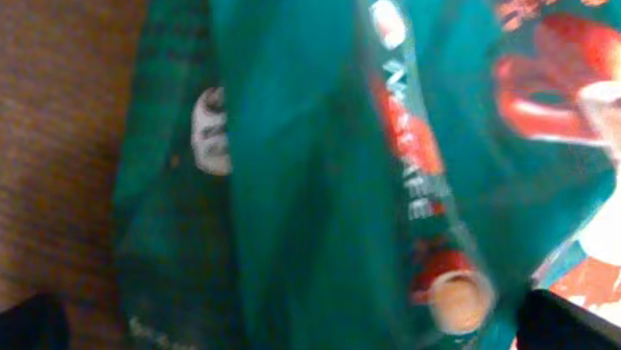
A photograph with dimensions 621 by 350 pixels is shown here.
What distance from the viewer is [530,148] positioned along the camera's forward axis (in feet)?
0.27

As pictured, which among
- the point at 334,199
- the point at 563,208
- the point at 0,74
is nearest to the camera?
the point at 334,199

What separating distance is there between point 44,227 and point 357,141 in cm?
8.3

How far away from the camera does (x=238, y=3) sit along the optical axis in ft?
0.20

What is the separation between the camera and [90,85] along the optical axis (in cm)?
11.2

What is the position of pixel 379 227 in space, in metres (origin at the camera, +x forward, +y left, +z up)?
(0.062, -0.009, -0.007)

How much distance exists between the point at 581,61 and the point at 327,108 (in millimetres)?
80

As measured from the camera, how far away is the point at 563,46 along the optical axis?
0.11 metres

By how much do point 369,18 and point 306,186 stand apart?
0.090ft

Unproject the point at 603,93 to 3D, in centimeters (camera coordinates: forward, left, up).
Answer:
(10.5, -6.8, 1.9)

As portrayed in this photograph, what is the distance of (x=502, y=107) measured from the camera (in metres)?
0.09

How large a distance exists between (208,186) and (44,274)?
6.7 cm

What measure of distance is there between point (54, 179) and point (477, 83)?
3.83 inches

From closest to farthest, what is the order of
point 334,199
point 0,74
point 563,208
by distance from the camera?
point 334,199, point 563,208, point 0,74

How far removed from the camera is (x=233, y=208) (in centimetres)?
6.1

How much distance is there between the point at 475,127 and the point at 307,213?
0.04 m

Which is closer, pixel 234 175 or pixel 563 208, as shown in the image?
pixel 234 175

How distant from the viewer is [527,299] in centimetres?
9.3

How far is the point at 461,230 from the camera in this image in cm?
7.0

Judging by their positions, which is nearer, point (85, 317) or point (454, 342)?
point (454, 342)

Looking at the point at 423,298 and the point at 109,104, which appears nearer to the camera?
the point at 423,298

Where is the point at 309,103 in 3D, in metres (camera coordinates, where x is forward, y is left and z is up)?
(0.061, 0.000, 0.010)

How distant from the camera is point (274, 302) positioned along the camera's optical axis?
60 mm
